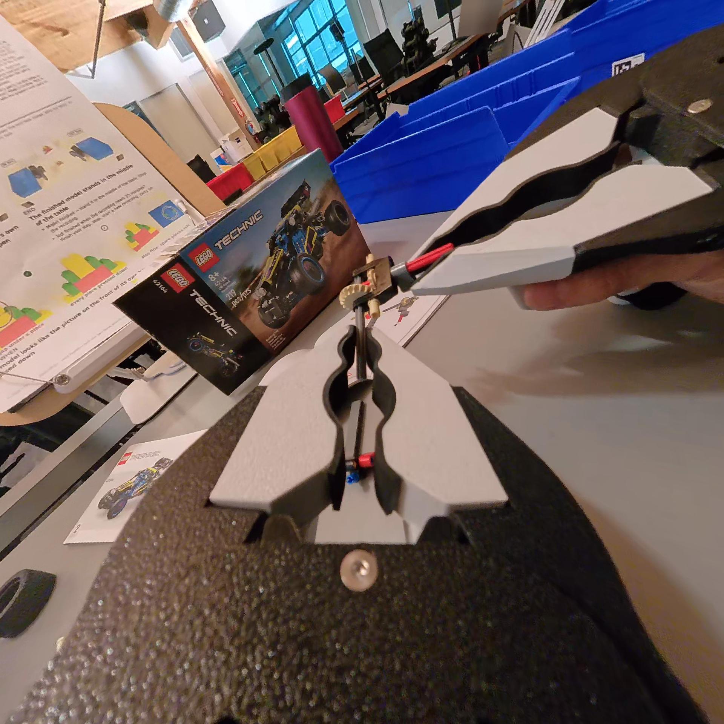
Let me know the depth of the point at (x=294, y=116). (Unit: cm) Tell me briefly.

Estimated at 51.9 centimeters.

Can you estimate how far the point at (x=100, y=445) is from the point at (x=521, y=204)? (Unit: cm) Tell me briefly.

Approximately 54.4 centimeters.

Along the viewing direction, how far away is the point at (x=100, y=445)? (Unit: cm) Answer in a sentence.

I'd estimate 41.5 centimeters.

The point at (x=521, y=204) vs the point at (x=681, y=330): is the first one nearer the camera?

Yes.

